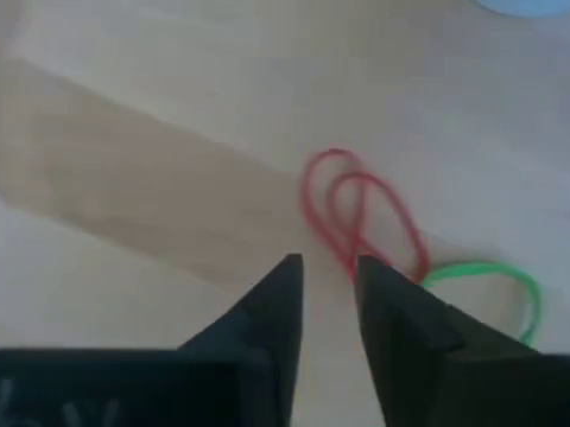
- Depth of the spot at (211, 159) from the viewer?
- Approximately 0.140 metres
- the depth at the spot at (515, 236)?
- Approximately 0.157 metres
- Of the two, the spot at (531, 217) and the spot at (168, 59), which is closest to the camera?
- The spot at (168, 59)
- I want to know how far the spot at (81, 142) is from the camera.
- Approximately 0.134 metres
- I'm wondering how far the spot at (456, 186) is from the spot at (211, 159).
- Approximately 0.096 metres
